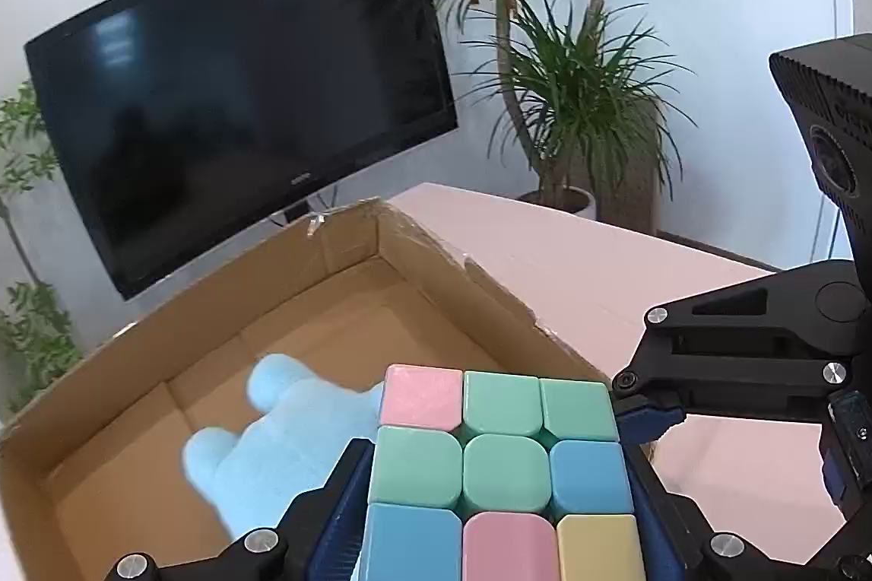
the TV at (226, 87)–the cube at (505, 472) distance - 47.3 inches.
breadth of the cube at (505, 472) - 0.7 inches.
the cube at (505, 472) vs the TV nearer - The cube.
